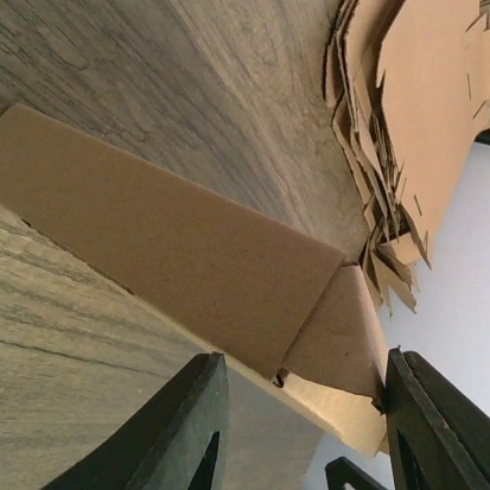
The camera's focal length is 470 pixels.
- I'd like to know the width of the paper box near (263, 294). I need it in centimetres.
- 3.0 centimeters.
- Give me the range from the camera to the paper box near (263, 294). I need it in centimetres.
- 10.0 centimeters.
